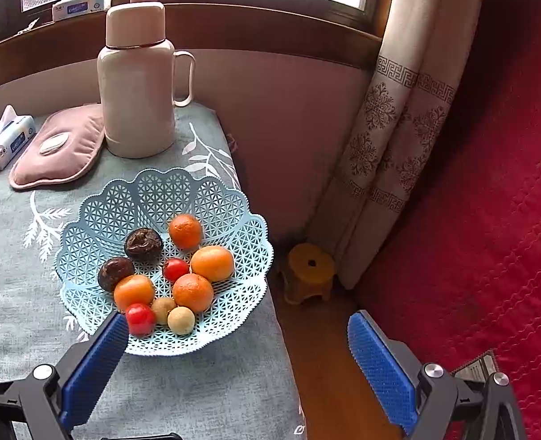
Of the two, the blue lattice basket at (150, 194) and pixel (321, 20), which one is farther back? Answer in a sentence. -> That would be pixel (321, 20).
From this vantage point, how far off is pixel (150, 254)? Answer in a sentence. -> The depth is 0.271 meters.
Distance of pixel (464, 233) from the lens? Tell me briefly. -> Estimated at 0.652 meters.
how far away is the blue lattice basket at (150, 194) from pixel (180, 315)
Answer in a sentence. -> It's about 0.160 meters.
Checking: how far is pixel (180, 315) from my camera right now? Answer in a sentence. -> That's 0.219 meters.
If you stretched a string from pixel (250, 33) straight to pixel (239, 9), how long would it be? Answer in a sentence. -> It's about 0.068 meters.
At what distance from the camera does pixel (250, 33) appear? Answer in a sentence. -> Pixel (250, 33) sits about 0.545 meters away.
